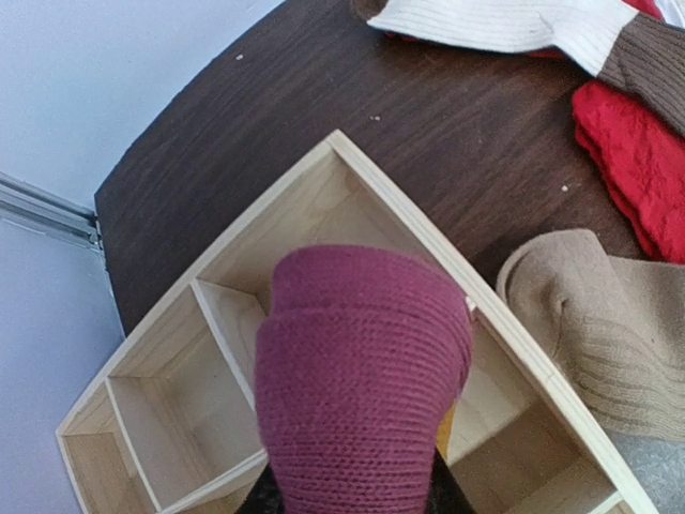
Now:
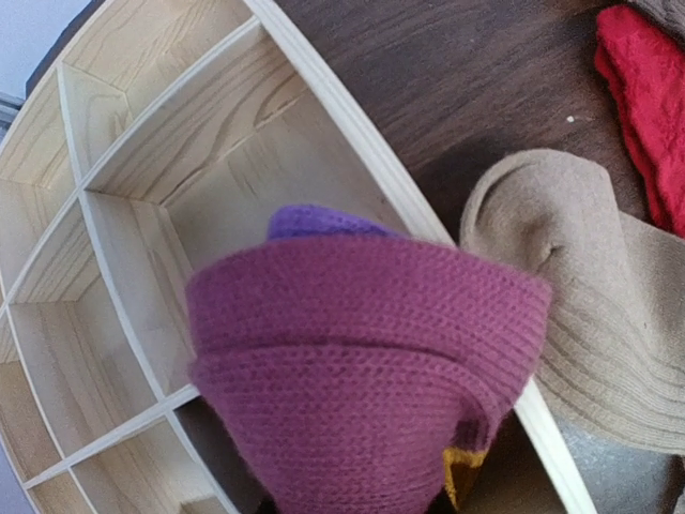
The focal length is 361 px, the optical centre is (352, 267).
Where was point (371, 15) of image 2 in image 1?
[401, 131]
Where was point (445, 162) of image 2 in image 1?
[474, 241]
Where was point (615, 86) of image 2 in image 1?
[595, 152]
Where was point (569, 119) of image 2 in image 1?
[564, 188]
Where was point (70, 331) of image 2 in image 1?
[162, 406]
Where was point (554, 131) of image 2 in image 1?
[554, 200]
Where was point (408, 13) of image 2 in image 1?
[428, 126]
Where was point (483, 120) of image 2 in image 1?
[498, 204]
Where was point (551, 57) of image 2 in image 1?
[543, 141]
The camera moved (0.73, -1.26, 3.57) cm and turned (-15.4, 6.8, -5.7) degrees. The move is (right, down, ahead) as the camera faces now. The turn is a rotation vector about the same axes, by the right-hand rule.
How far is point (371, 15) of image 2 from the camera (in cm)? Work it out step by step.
In image 1: (401, 131)
Lens distortion: too large to triangulate
Depth by eye ≈ 12.8 cm
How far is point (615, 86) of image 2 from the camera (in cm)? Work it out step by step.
In image 1: (595, 152)
Lens distortion: too large to triangulate
Depth by eye ≈ 9.8 cm
